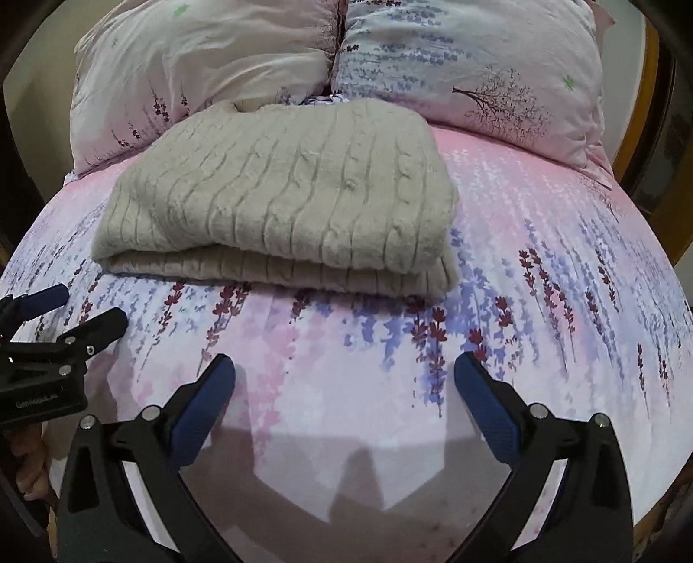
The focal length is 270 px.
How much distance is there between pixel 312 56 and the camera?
0.26 metres

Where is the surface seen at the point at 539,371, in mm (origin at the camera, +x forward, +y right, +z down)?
(109, 111, 51)

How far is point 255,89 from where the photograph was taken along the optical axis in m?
0.26

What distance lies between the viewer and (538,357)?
0.12m

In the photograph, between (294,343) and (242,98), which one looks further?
(242,98)

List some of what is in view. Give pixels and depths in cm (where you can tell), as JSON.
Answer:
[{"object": "bed", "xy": [541, 242], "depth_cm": 16.5}, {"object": "grey cable-knit sweater", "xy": [277, 190]}]

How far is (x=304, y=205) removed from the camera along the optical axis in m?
0.11

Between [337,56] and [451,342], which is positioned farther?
[337,56]

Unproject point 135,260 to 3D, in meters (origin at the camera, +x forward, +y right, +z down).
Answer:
(0.135, -0.133, -0.012)

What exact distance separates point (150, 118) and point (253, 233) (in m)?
0.31

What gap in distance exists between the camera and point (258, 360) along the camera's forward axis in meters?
0.11

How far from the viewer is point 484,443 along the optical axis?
89 millimetres

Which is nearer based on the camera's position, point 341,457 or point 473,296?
point 341,457

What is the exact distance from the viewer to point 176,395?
0.236 ft

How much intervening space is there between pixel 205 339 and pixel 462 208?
19.7cm

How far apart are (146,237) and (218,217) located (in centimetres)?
5.7

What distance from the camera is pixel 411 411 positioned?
3.97 inches

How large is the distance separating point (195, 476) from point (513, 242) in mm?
238
